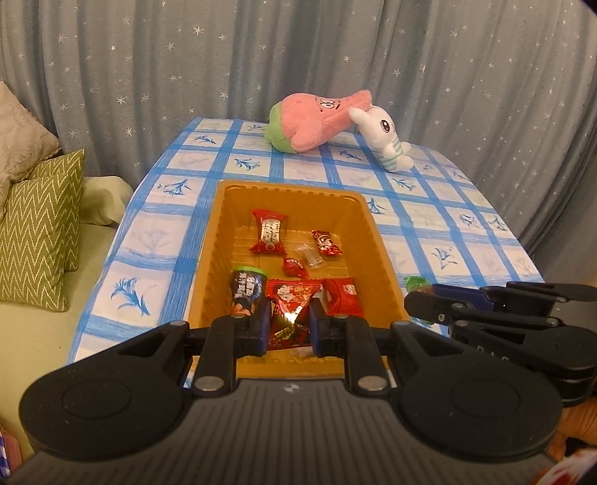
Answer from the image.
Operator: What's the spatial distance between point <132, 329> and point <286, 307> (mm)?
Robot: It comes to 224 millimetres.
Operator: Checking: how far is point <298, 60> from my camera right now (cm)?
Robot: About 72.5 centimetres.
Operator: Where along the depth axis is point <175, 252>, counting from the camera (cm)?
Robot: Roughly 35.9 centimetres.
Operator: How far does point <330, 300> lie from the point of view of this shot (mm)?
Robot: It's about 323 millimetres away.
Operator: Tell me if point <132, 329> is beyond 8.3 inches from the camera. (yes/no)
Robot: Yes
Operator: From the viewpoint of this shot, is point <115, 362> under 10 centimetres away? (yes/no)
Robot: Yes
